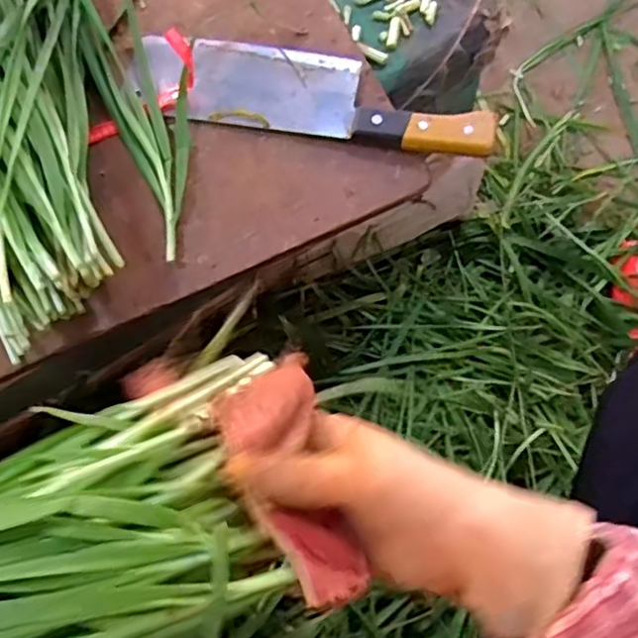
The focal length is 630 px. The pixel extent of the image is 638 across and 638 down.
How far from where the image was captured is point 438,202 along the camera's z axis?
2.228ft

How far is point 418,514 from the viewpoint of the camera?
0.936ft

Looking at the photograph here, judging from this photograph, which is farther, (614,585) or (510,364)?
(510,364)

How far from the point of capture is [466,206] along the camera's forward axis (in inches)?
27.85

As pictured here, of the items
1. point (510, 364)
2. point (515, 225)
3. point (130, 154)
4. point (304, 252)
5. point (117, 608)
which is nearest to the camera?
point (117, 608)

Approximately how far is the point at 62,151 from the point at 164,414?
0.19 m

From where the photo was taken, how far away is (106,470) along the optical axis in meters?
0.28

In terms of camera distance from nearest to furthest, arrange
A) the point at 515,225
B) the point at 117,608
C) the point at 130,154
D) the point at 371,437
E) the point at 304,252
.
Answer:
the point at 117,608 < the point at 371,437 < the point at 130,154 < the point at 304,252 < the point at 515,225

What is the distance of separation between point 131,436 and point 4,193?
0.17 meters

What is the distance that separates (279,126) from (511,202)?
0.44m

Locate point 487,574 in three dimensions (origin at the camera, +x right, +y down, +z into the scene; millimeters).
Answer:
(77, 116, 287)

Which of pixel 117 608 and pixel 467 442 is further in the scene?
pixel 467 442

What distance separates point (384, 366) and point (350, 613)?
221 millimetres

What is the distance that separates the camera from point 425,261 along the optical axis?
731mm

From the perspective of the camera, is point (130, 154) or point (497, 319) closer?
point (130, 154)

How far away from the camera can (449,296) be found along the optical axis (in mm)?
703

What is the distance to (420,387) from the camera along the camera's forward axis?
61.9 cm

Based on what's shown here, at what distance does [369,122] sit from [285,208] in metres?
0.08

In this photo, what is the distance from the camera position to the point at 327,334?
62.4 cm

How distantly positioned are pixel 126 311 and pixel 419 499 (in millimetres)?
237

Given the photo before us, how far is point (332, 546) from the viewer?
11.61 inches

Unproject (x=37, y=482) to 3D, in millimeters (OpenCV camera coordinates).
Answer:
(-123, 72, 276)

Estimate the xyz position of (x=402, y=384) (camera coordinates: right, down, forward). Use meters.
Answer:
(0.080, 0.063, 0.604)
